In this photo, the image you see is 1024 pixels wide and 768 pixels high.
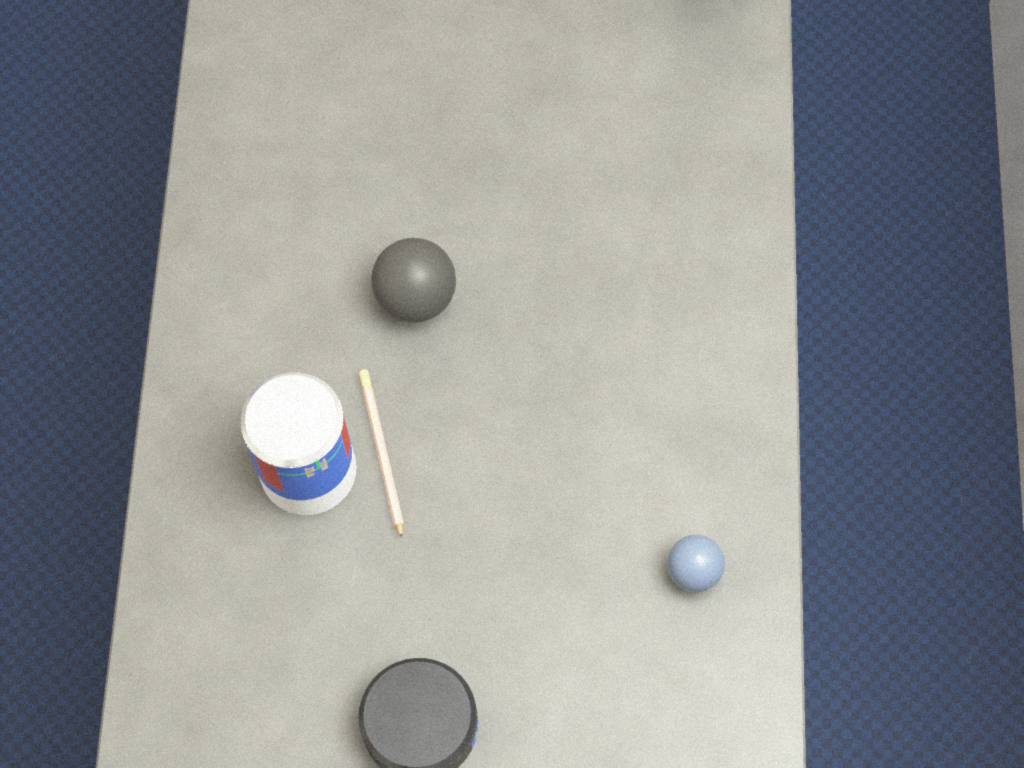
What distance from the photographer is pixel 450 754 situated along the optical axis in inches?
56.90

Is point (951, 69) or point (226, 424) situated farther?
point (951, 69)

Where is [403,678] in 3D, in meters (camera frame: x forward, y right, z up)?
(1.468, -0.078, -0.212)

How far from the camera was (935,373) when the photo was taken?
7.370ft

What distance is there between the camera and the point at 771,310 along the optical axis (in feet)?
5.303

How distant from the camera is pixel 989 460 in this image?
7.229ft

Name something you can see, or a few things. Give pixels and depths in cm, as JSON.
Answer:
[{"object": "ball", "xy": [696, 563], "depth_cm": 149.0}]

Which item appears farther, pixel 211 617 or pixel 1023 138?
pixel 1023 138

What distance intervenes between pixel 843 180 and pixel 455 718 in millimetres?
1094

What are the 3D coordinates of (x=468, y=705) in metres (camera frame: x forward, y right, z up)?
(1.459, -0.031, -0.230)

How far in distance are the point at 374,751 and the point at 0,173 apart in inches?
46.21

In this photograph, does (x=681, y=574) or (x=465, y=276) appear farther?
(x=465, y=276)

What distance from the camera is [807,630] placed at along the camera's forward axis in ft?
6.998

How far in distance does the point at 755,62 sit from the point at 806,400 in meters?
0.614

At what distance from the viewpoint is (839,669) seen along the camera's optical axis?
6.940 feet

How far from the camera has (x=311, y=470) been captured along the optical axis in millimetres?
1475

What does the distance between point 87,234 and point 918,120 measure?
0.972 meters

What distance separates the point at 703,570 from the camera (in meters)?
1.490
